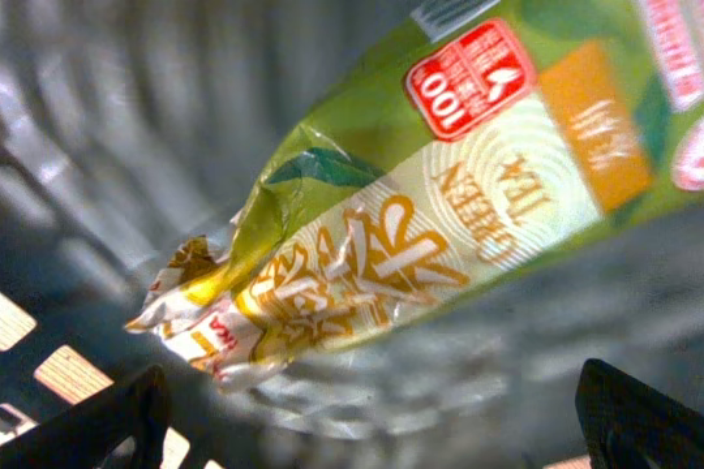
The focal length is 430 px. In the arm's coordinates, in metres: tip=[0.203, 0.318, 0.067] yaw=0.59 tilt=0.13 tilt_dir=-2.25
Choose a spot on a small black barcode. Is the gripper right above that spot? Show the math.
Small black barcode: pixel (441, 20)
Going straight down, the gripper lands at: (392, 277)
Offset right in the picture ~ 0.008 m
Offset up in the picture ~ 0.074 m
Picture right, in the arm's axes = (cos(yaw), sin(yaw)) = (cos(0.59), sin(0.59)) = (0.831, 0.556)
Picture up, in the arm's axes = (-sin(yaw), cos(yaw)) = (-0.556, 0.831)
Move = offset right * picture right + offset up * picture up = 0.008 * (0.831, 0.556) + 0.074 * (-0.556, 0.831) = (-0.034, 0.066) m
New position = tip + move = (0.203, 0.318) + (-0.034, 0.066) = (0.169, 0.384) m
Length of the move = sqrt((-0.034)**2 + 0.066**2) = 0.074 m
Lined up (within 0.02 m)? 0.074 >= 0.02, so no
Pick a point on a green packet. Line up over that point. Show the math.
Green packet: pixel (536, 121)
Going straight down, the gripper lands at: (392, 277)
Offset right in the picture ~ 0.023 m
Offset up in the picture ~ 0.062 m
Picture right, in the arm's axes = (cos(yaw), sin(yaw)) = (cos(0.59), sin(0.59)) = (0.831, 0.556)
Picture up, in the arm's axes = (-sin(yaw), cos(yaw)) = (-0.556, 0.831)
Move = offset right * picture right + offset up * picture up = 0.023 * (0.831, 0.556) + 0.062 * (-0.556, 0.831) = (-0.015, 0.064) m
New position = tip + move = (0.203, 0.318) + (-0.015, 0.064) = (0.188, 0.382) m
Length of the move = sqrt((-0.015)**2 + 0.064**2) = 0.066 m
Lined up already (within 0.02 m)? 0.066 >= 0.02, so no
